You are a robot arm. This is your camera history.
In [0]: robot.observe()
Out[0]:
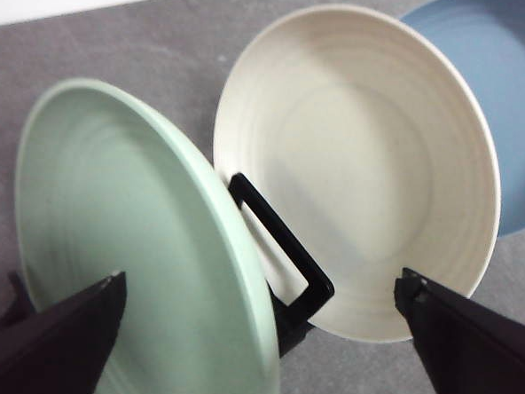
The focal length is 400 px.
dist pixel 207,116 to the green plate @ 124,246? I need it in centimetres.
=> 24.3 cm
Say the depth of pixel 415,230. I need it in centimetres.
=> 23.2 cm
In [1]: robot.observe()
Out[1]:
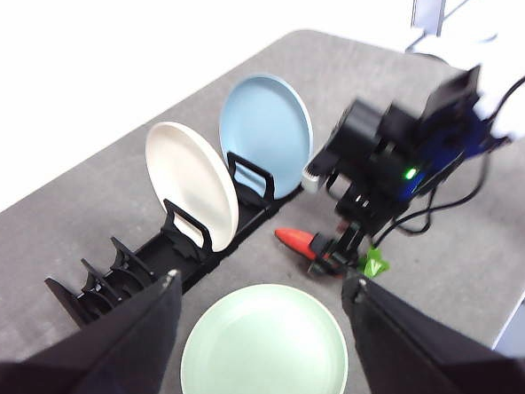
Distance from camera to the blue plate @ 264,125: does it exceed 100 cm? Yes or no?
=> no
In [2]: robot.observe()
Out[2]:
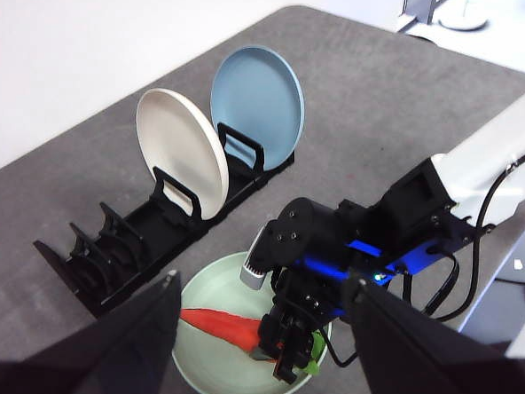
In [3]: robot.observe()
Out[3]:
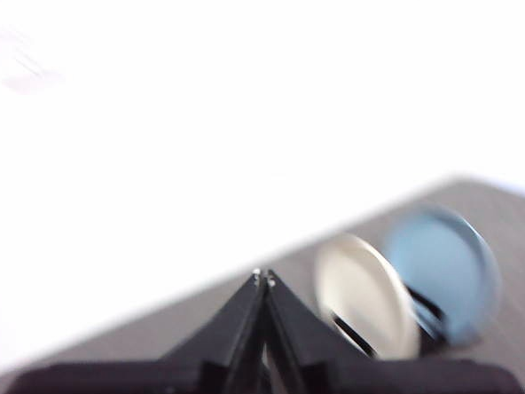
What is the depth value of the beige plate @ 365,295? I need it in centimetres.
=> 63.5 cm
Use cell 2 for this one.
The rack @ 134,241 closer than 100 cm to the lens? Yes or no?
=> yes
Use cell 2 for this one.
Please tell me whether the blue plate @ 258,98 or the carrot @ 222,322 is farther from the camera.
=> the blue plate
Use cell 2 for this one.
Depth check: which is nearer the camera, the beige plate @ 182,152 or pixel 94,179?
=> the beige plate @ 182,152
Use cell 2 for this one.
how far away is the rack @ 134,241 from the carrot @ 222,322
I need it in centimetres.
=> 19.1 cm
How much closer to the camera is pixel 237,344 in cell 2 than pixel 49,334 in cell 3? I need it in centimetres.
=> 27.8 cm
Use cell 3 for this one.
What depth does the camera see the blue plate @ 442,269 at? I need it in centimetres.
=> 67.8 cm
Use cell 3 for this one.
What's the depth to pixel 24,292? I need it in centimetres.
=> 73.5 cm
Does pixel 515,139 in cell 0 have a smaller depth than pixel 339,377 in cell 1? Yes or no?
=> yes
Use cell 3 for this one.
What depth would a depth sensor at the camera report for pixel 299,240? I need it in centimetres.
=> 101.0 cm
